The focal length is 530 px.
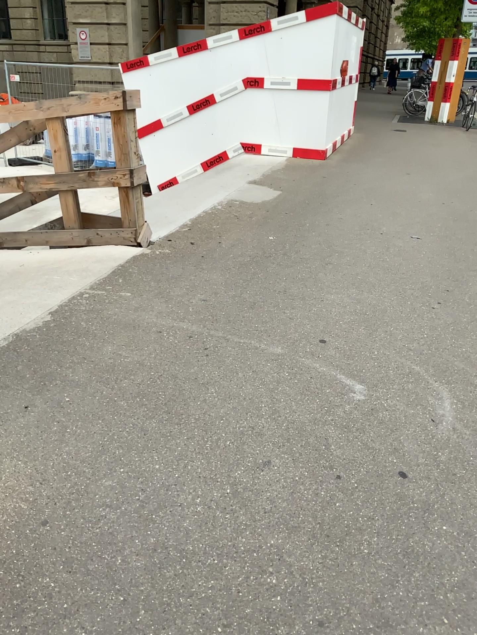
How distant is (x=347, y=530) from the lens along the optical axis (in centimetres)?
170

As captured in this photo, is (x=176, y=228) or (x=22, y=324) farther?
(x=176, y=228)

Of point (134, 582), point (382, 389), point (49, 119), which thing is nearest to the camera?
point (134, 582)

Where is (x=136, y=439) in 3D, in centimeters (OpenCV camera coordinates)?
(-40, 48, 206)

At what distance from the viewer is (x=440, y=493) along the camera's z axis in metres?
1.87

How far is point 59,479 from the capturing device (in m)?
1.85

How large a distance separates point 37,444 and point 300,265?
2369 mm

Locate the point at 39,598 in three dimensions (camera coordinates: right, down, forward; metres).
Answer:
(-0.55, 0.78, 1.45)

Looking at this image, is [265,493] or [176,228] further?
[176,228]

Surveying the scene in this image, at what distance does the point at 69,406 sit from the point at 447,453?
1549mm

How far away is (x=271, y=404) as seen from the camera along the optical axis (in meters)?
2.31

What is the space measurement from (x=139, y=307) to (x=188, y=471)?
141 cm

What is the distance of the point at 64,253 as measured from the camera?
157 inches

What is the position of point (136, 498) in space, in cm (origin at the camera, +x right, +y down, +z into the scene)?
(-35, 62, 179)

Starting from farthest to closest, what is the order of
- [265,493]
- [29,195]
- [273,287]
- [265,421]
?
[29,195] → [273,287] → [265,421] → [265,493]

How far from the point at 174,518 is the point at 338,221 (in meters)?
3.66

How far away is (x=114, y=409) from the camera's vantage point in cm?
223

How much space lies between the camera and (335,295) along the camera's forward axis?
3.40m

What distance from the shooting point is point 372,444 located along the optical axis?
210 centimetres

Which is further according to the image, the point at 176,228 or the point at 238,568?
the point at 176,228

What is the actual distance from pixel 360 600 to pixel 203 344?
1520 millimetres

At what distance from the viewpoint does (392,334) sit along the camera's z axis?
2939 millimetres

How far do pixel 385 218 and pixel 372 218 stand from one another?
12cm
